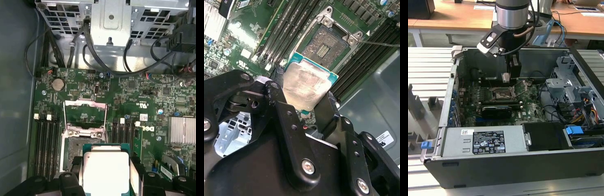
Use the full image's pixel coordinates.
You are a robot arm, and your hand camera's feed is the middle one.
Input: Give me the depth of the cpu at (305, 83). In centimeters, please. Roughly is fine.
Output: Maybe 14 cm.
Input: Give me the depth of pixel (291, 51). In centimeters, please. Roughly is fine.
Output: Maybe 24 cm.
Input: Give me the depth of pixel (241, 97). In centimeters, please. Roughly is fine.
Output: Maybe 10 cm.
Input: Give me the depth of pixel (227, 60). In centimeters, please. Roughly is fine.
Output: Maybe 25 cm.
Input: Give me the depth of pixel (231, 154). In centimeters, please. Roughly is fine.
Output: Maybe 6 cm.
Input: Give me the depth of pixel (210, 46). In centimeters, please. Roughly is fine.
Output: Maybe 23 cm.
